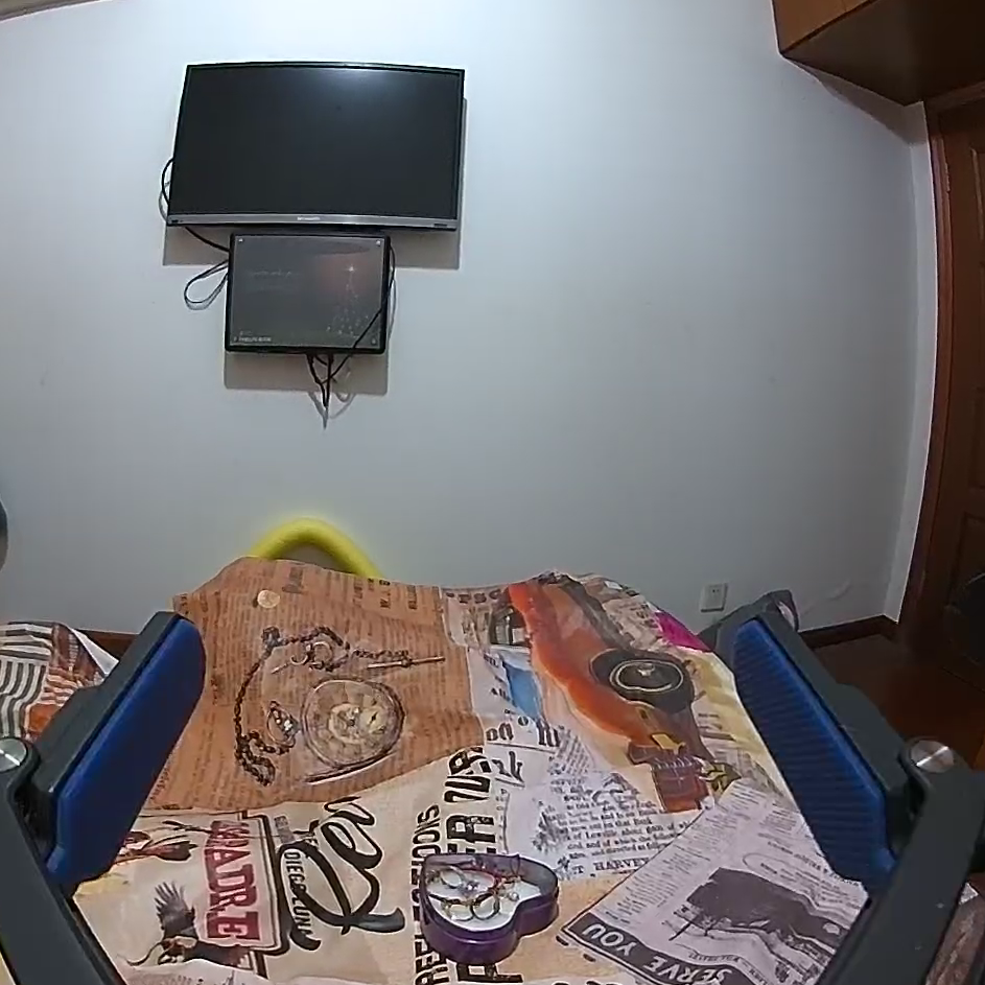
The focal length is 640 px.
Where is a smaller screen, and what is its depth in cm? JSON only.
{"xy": [309, 292], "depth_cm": 147.2}
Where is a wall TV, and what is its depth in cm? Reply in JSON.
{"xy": [318, 146], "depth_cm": 142.4}
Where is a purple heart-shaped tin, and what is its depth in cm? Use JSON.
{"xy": [487, 900], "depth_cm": 35.6}
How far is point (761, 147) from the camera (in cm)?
171.3
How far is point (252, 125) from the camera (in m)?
1.384
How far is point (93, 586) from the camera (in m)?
1.521
